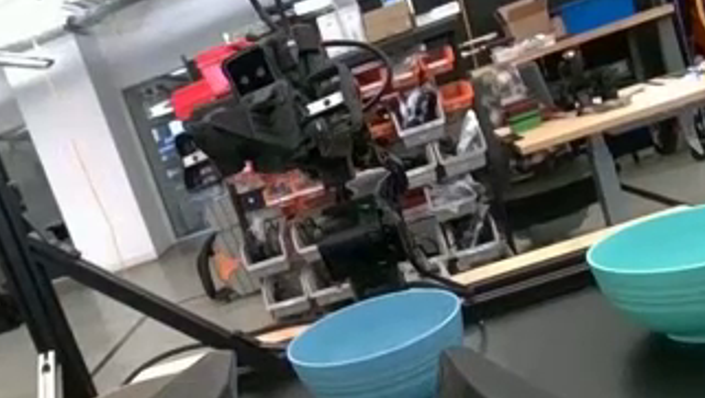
Input: If I'm looking through this camera, how far away is pixel (x=332, y=229)?
(A) 18cm
(B) 29cm
(C) 47cm
(D) 75cm
Output: (D) 75cm
Input: Does pixel (x=95, y=56) appear deeper in the image than pixel (x=354, y=172)?
(A) No
(B) Yes
Output: (B) Yes
Input: Compute the norm of the vector from pixel (x=354, y=172) to pixel (x=82, y=75).
(A) 347cm
(B) 511cm
Output: (B) 511cm
Input: Of pixel (x=692, y=390) and pixel (x=389, y=113), which sits deeper in the scene?
(A) pixel (x=692, y=390)
(B) pixel (x=389, y=113)
Output: (B) pixel (x=389, y=113)
Input: Tell me how far into the scene pixel (x=82, y=75) sits, measured from the camera.
(A) 790cm
(B) 1177cm
(C) 530cm
Output: (C) 530cm
